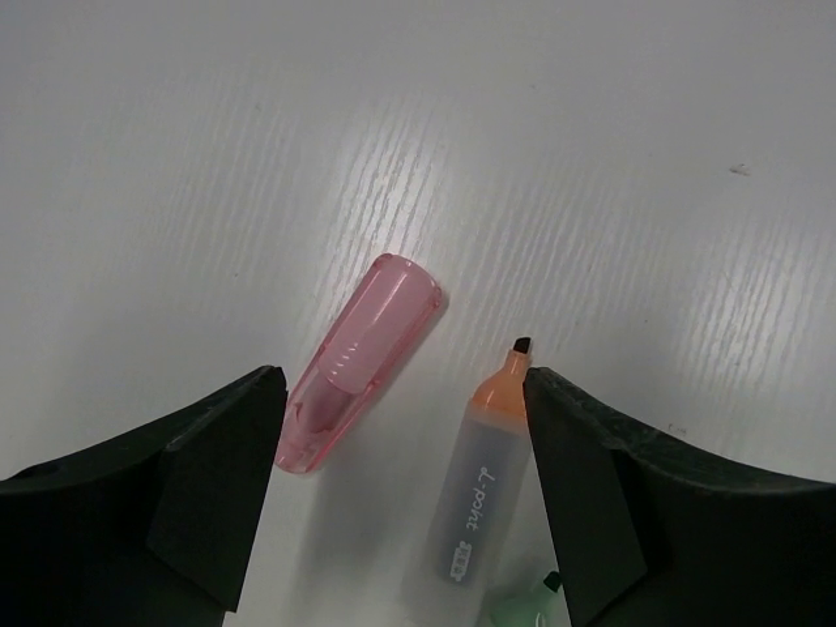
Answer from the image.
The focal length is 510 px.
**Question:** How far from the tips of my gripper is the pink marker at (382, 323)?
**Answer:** 30mm

